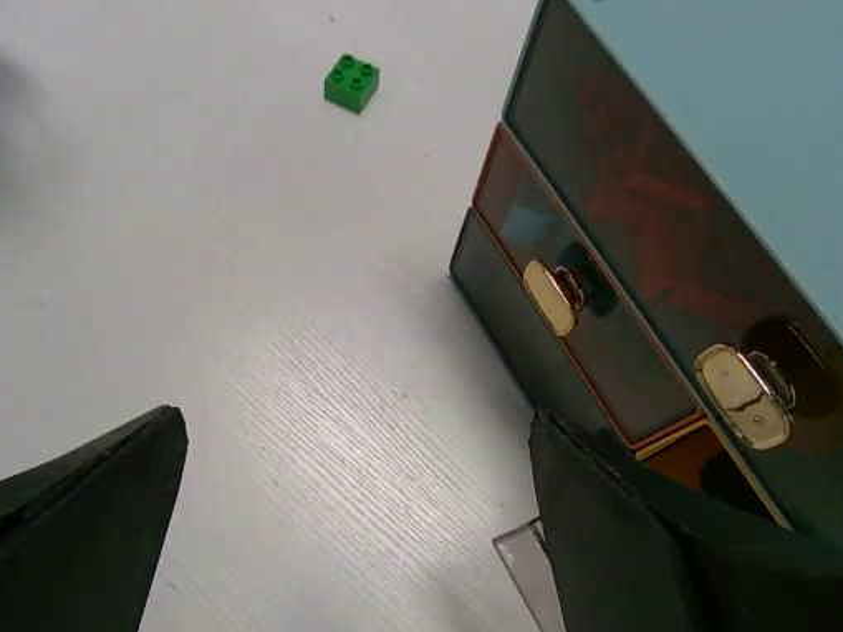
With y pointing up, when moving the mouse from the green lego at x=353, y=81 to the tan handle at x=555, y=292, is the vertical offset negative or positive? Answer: Negative.
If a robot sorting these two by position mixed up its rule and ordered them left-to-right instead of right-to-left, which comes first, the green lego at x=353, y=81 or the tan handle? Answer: The green lego.
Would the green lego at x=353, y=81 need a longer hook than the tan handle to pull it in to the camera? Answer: Yes.
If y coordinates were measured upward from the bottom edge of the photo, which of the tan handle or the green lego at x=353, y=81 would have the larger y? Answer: The green lego.
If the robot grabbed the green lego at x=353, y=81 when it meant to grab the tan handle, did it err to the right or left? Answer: Left.
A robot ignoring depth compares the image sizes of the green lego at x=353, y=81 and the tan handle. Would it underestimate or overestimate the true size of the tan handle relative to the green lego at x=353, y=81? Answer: Overestimate.
